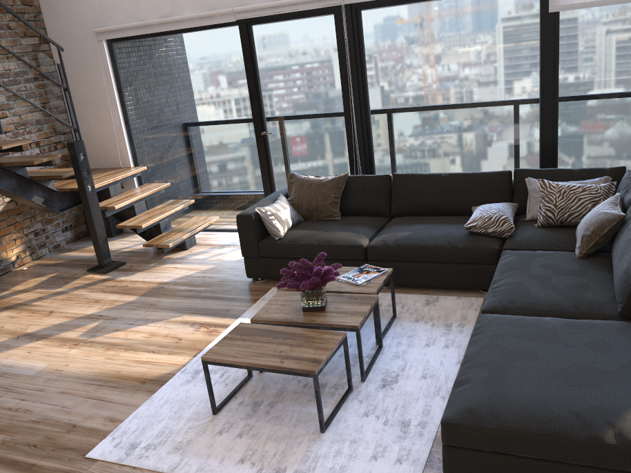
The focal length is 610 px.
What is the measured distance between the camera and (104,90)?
21.2 feet

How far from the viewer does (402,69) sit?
5.28 metres

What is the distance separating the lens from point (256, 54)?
575 cm

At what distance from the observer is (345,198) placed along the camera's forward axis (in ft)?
17.1

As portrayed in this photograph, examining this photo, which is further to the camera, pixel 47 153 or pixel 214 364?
pixel 47 153

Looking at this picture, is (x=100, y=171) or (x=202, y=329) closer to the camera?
(x=202, y=329)

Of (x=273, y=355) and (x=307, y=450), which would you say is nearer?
(x=307, y=450)

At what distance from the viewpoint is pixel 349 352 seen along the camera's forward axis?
3.69 metres

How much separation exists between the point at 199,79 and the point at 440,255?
10.3 ft

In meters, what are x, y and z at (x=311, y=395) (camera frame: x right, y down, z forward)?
(-0.02, 0.86, 3.30)

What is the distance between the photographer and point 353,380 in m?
3.38

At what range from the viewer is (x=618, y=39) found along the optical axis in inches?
180

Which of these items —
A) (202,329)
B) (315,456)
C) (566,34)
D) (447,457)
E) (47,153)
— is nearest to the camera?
(447,457)

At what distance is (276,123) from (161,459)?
145 inches

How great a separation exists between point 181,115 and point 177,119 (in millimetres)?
58

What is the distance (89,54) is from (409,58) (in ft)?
10.9

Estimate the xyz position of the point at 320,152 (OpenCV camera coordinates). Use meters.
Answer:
(0.05, -0.79, 5.83)

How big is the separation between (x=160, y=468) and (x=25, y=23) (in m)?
3.90

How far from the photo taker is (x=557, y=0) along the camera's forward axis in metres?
4.58

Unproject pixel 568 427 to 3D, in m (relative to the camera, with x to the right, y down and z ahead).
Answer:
(0.94, 0.71, 2.24)

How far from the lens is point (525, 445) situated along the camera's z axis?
2.27 m

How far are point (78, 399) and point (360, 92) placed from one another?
3413 mm

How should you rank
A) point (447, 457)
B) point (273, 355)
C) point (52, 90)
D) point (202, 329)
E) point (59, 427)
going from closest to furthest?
1. point (447, 457)
2. point (273, 355)
3. point (59, 427)
4. point (202, 329)
5. point (52, 90)
